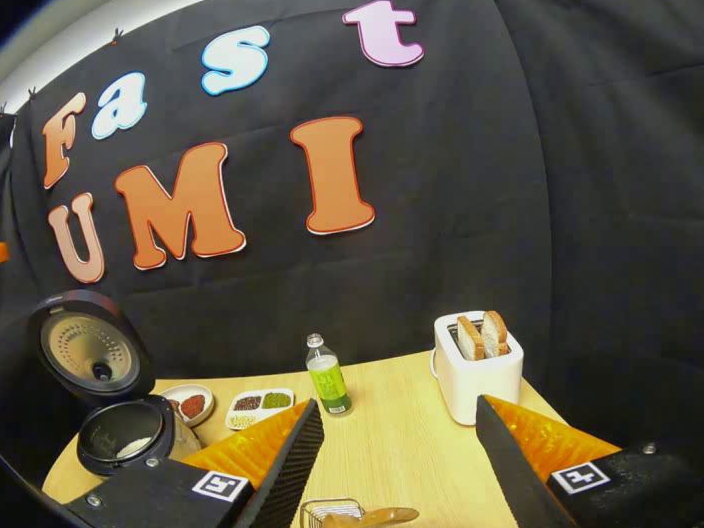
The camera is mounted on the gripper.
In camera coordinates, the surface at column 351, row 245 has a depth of 763 millimetres.
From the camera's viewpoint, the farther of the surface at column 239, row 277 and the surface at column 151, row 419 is the surface at column 239, row 277.
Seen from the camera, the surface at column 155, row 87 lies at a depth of 643 millimetres.
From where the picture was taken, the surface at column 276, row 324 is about 817 millimetres away.
